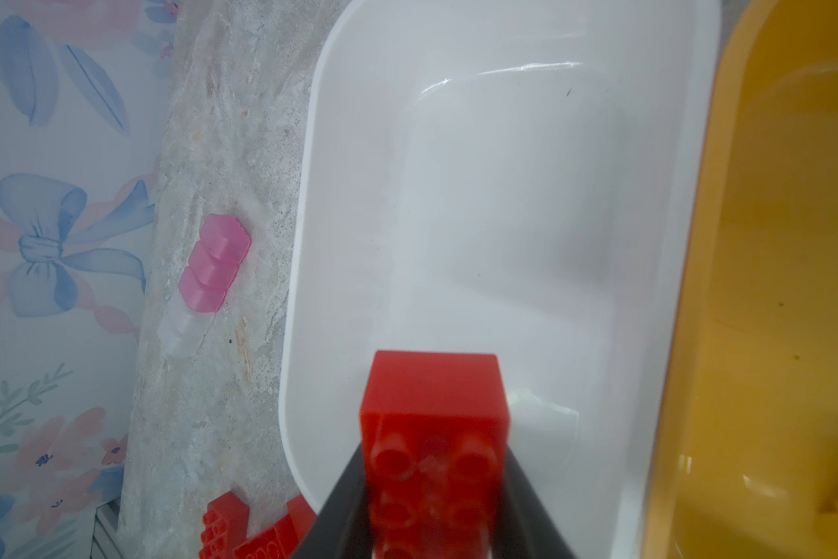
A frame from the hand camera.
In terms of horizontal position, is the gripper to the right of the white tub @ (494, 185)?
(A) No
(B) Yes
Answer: A
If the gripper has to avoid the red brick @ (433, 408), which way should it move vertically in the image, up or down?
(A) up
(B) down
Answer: B
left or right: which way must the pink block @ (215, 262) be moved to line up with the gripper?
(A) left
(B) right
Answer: B
